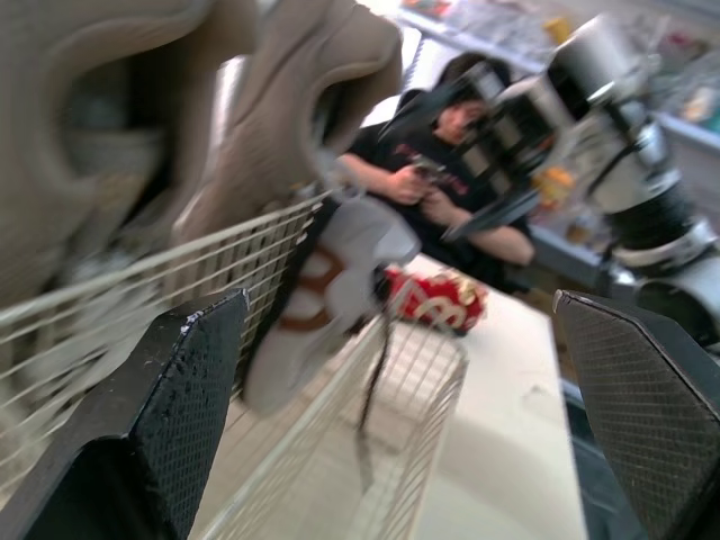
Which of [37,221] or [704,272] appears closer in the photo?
[37,221]

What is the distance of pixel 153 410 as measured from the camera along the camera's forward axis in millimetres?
59

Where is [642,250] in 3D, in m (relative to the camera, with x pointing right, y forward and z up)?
(0.229, 0.353, 0.014)

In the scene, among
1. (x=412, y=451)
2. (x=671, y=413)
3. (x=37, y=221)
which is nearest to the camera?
(x=671, y=413)

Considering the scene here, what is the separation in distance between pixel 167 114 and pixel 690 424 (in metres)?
0.162

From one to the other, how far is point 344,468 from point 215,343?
300 mm

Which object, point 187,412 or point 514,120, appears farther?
point 514,120

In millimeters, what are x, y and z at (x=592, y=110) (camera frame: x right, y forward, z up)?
(150, 282, 101)

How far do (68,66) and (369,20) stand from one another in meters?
0.155

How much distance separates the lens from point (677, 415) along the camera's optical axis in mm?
63

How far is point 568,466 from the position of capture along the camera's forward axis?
0.451 metres

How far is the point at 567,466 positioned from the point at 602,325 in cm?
44.8

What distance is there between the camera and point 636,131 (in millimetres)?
295

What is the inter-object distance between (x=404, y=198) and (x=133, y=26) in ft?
3.548

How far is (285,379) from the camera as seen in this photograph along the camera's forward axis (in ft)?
0.954

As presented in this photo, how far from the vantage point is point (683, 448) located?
0.062 m

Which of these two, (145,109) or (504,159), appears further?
(504,159)

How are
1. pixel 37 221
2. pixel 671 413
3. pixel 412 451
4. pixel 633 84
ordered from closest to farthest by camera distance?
pixel 671 413, pixel 37 221, pixel 633 84, pixel 412 451

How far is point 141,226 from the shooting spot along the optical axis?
6.14 inches

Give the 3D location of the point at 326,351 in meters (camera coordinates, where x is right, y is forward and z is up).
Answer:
(-0.022, 0.300, -0.057)

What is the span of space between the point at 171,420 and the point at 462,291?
0.541 metres

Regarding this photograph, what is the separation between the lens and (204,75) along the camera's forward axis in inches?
5.54

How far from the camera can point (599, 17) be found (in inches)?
10.74
